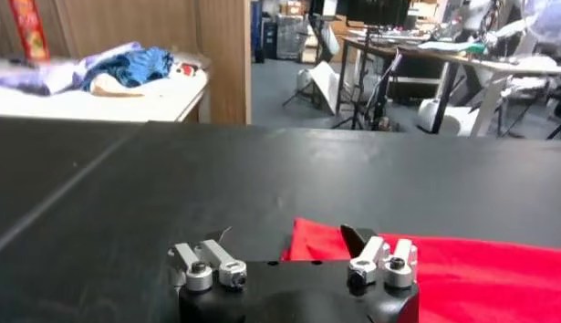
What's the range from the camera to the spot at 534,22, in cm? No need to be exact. 132 centimeters
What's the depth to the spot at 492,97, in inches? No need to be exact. 60 inches
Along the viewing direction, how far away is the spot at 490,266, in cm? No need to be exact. 25 centimeters
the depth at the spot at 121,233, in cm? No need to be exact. 27 centimeters
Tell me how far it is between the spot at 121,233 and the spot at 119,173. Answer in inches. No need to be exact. 5 inches
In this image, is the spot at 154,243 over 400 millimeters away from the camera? no
